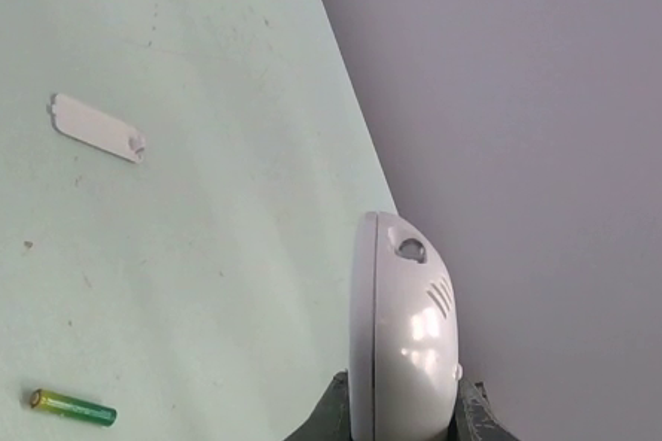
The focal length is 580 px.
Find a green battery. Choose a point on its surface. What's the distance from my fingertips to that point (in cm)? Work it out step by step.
Where the fingertips would meet: pixel (408, 374), depth ≈ 14.9 cm
Green battery: pixel (45, 401), depth ≈ 28.9 cm
Forward = object depth - fingertip depth = 28.9 - 14.9 = 14.0 cm
Right of the fingertips ≈ -18.4 cm
Down from the fingertips ≈ 3.0 cm
Total distance = sqrt(forward^2 + right^2 + down^2) = sqrt(14.0^2 + (-18.4)^2 + 3.0^2) = 23.3 cm
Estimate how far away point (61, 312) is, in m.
0.316
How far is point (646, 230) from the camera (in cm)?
74.9
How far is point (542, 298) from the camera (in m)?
0.819
